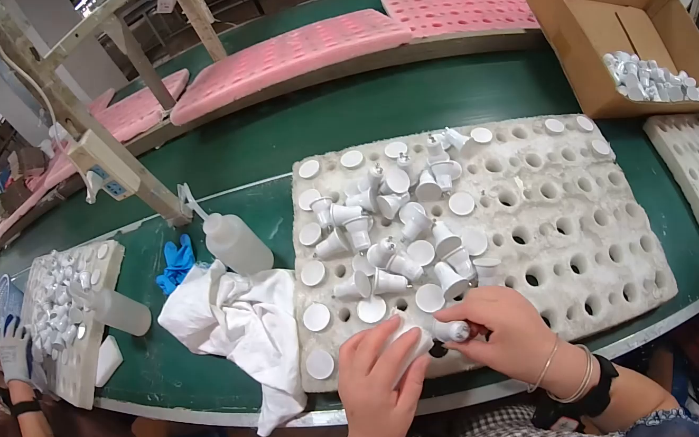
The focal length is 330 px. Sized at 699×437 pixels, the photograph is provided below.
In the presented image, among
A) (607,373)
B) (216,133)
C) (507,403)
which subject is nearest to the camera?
(607,373)

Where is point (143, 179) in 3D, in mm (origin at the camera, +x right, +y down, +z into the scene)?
(-339, -71, 454)

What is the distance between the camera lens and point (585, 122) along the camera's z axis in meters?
0.444

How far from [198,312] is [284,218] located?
0.676 ft

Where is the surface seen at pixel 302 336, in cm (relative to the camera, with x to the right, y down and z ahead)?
(-6.0, 14.7, 38.6)

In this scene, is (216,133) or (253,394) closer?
(253,394)

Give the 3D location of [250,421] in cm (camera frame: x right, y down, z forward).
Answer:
(-13.9, 27.8, 36.9)

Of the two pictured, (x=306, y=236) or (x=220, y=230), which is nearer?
(x=220, y=230)

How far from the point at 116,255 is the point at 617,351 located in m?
0.910

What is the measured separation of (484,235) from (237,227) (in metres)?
0.320

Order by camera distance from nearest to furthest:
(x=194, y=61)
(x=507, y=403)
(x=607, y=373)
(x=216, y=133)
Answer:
(x=607, y=373), (x=507, y=403), (x=216, y=133), (x=194, y=61)

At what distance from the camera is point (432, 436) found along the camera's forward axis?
0.377 metres

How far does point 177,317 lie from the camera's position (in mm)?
411

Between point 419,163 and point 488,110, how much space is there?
0.885ft

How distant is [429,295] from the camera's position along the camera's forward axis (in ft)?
1.213

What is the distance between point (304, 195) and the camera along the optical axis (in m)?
0.489

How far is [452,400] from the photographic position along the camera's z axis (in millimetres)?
336

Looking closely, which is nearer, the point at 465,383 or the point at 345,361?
the point at 345,361

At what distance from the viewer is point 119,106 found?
854 millimetres

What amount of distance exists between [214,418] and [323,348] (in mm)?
221

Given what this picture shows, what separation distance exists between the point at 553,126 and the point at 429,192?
10.41 inches

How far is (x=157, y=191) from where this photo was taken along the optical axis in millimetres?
492

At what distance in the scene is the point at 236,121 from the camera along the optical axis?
71.9cm
